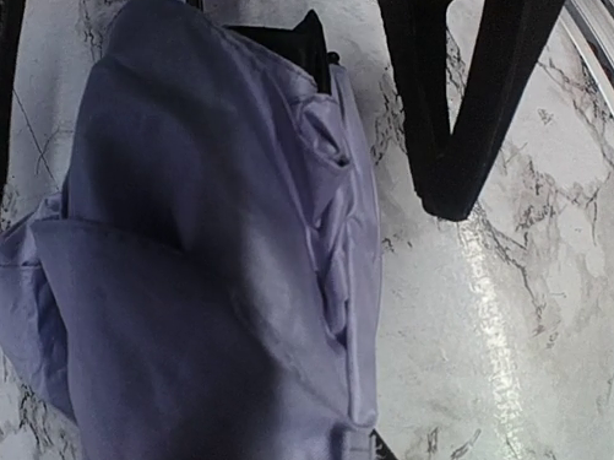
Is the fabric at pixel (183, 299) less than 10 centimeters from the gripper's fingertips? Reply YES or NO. YES
